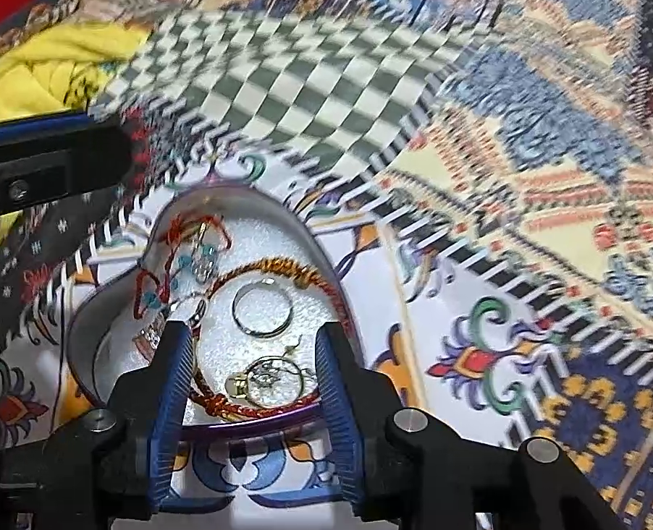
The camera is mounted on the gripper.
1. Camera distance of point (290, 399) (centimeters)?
14 cm
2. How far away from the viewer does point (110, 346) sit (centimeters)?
14 cm
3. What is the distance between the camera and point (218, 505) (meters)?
0.14 m
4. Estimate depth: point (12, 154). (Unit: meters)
0.08 m
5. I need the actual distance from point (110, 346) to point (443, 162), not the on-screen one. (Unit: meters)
0.17 m
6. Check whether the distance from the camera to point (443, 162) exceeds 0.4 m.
nope
